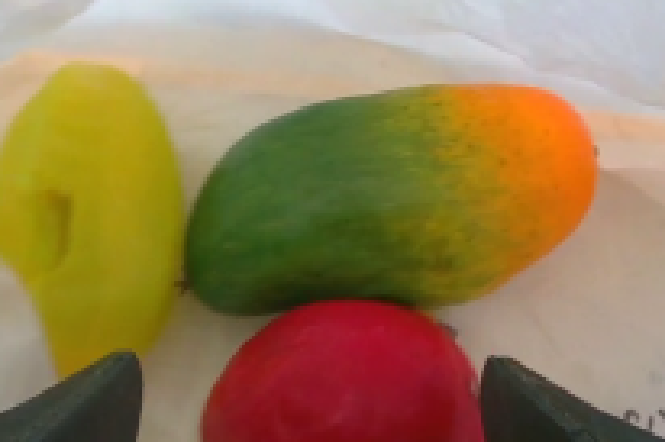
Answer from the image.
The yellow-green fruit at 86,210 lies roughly 8 centimetres from the fingertips.
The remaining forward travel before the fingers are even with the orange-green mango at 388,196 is 5 centimetres.
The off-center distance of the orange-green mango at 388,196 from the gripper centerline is 2 centimetres right.
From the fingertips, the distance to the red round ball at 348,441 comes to 2 centimetres.
